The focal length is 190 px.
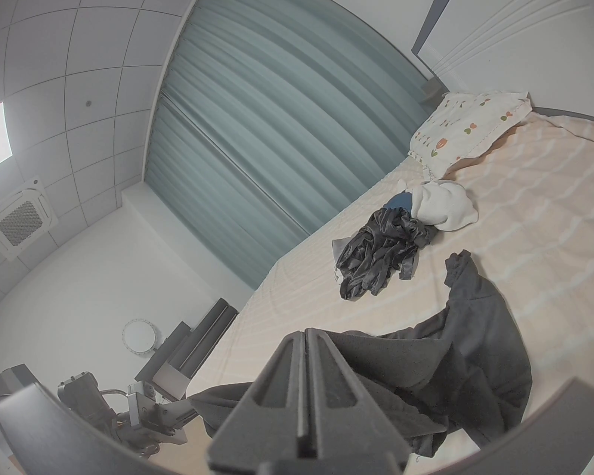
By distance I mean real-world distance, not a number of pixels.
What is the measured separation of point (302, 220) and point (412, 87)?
1553 mm

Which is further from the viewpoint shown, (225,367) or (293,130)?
(293,130)

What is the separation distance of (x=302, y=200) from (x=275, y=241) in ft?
2.28

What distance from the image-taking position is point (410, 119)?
116.4 cm

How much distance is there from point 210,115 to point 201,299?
2.65 m

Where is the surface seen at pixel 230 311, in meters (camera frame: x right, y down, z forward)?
(-1.025, 1.141, 2.808)

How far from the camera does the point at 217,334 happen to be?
2518 millimetres

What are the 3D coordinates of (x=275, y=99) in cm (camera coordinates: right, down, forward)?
(-19.1, -117.8, 143.2)

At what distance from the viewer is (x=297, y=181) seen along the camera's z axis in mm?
1802

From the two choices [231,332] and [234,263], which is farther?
[234,263]

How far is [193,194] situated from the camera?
2.47 meters

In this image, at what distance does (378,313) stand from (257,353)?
0.55m

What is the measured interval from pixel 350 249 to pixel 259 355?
0.54 meters

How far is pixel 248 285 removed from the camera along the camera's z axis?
10.405 ft

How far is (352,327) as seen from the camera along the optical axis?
43.9 centimetres

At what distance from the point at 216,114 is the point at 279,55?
0.87 metres

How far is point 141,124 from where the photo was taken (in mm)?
1899

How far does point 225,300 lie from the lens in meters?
2.84

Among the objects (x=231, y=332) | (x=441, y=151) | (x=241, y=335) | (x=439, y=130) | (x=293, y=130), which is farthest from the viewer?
(x=293, y=130)

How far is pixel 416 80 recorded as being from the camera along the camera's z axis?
0.99 metres

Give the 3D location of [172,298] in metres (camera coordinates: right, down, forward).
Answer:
(-1.932, 0.949, 2.638)

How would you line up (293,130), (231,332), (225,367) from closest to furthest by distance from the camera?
(225,367) → (231,332) → (293,130)

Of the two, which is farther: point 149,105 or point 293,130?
point 149,105
